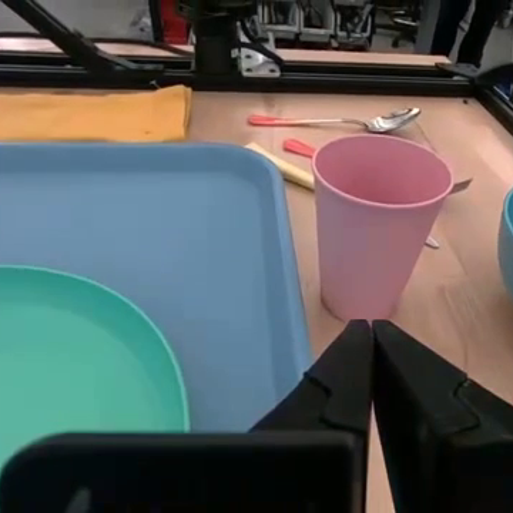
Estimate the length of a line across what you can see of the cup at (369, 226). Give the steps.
Physical size ≈ 6.9 cm
Endpoints: (316, 230), (434, 223)
Apparent size = √((434 − 316)² + (230 − 223)²) = 118 px
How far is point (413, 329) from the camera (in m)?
0.312
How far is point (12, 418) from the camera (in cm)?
24.0
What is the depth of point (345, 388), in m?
0.070
